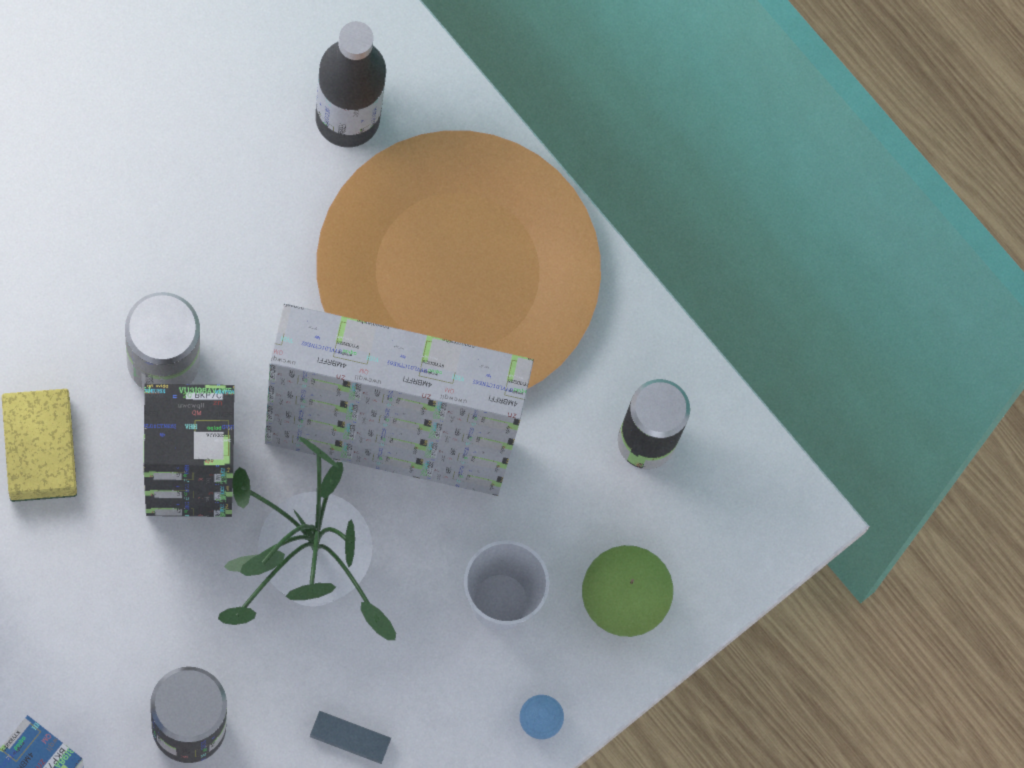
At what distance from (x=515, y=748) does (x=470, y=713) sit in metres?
0.051

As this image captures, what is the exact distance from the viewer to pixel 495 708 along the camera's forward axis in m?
4.063

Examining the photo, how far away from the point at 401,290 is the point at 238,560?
1.309 feet

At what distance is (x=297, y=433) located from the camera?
13.256 feet

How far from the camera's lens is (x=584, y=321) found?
13.565 ft

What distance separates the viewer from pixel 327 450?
160.58 inches

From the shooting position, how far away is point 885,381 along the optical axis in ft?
13.669

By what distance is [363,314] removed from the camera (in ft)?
13.554

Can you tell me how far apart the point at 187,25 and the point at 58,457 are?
43.3 centimetres

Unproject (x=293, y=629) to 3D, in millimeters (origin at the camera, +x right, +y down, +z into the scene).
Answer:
(-195, 219, 4068)

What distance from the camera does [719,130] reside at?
4082 millimetres

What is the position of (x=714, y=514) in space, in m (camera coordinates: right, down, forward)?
(0.183, 0.118, 4.119)

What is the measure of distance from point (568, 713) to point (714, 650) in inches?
5.68

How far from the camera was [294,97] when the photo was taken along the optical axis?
164.86 inches

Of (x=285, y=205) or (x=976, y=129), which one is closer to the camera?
(x=285, y=205)

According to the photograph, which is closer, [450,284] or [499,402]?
[499,402]

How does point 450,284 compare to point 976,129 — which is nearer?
point 450,284

